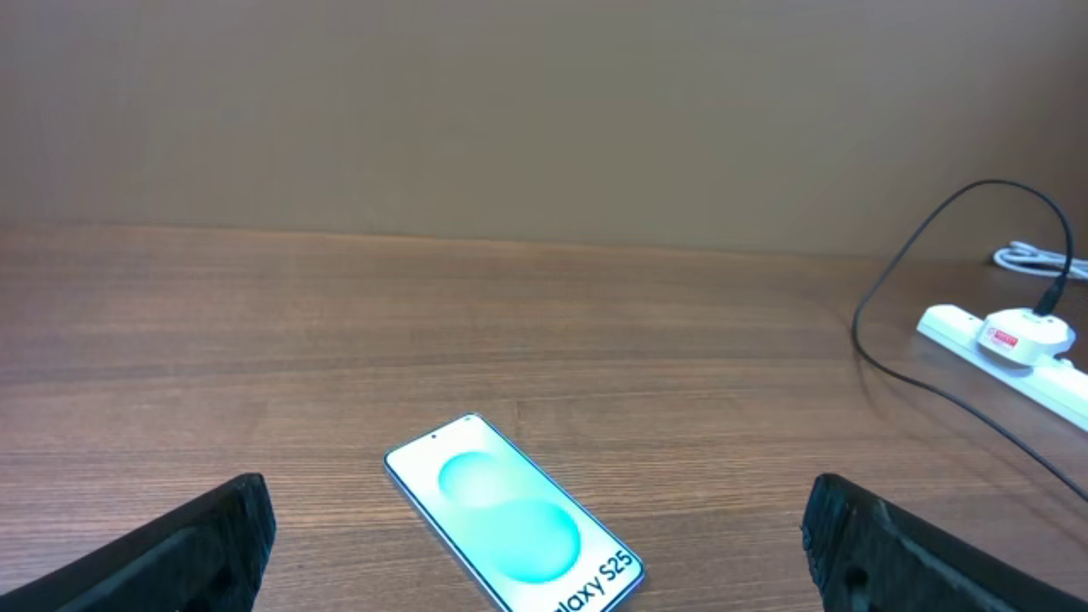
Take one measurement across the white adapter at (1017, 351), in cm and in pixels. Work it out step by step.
Real size ≈ 6.1 cm
Opposite edges: (1000, 380), (1038, 318)
Size in the image = √((1038 − 1000)² + (380 − 318)²) = 73 px
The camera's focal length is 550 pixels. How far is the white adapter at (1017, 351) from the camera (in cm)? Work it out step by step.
Distance = focal length × real size ÷ size in the image = 550 × 6.1 ÷ 73 = 46.0 cm
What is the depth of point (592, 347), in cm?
45.6
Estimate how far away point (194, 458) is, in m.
0.307
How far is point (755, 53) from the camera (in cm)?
56.4
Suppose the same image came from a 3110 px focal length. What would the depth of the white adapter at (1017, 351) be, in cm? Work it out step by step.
Distance = focal length × real size ÷ size in the image = 3110 × 6.1 ÷ 73 = 259.9 cm
